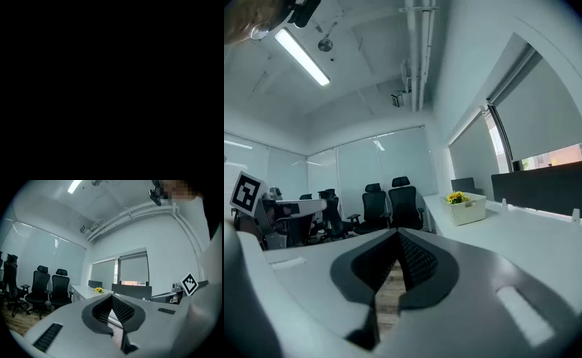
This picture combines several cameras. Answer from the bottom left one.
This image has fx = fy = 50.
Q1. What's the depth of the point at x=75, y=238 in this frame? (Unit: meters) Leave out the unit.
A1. 1.760

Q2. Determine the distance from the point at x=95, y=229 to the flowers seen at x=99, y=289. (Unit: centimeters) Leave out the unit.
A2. 240.2

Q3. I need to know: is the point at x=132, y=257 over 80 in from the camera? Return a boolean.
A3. false

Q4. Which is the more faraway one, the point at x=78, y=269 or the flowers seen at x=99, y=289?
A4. point at x=78, y=269

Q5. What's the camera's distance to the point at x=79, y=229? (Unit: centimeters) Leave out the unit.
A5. 185.7

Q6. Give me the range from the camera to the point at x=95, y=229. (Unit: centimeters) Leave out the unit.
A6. 194.2

